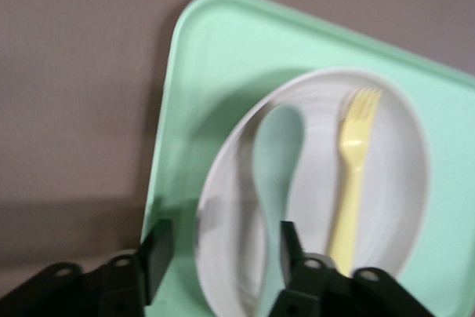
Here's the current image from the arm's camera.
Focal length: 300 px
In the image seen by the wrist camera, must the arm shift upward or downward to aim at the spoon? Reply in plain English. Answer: Head up to aim at the spoon.
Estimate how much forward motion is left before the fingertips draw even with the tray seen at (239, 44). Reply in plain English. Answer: The tray is 3.4 centimetres ahead.
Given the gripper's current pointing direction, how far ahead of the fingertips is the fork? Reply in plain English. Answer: 6.8 centimetres in the pointing direction.
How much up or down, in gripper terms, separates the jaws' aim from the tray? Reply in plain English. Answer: It's 11.4 centimetres up.
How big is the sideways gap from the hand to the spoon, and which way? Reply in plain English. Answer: Close to 3.1 centimetres to the right.
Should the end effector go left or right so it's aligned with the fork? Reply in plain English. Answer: Right, no doubt.
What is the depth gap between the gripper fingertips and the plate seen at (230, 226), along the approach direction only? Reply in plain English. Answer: Around 3.4 centimetres forward.
